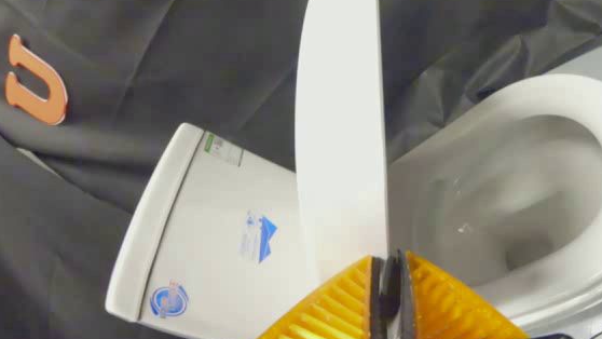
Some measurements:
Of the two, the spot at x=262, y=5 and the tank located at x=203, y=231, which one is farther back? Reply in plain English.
Looking at the spot at x=262, y=5 and the tank located at x=203, y=231, the one further back is the spot at x=262, y=5.
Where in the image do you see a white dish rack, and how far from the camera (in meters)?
I don't see a white dish rack.
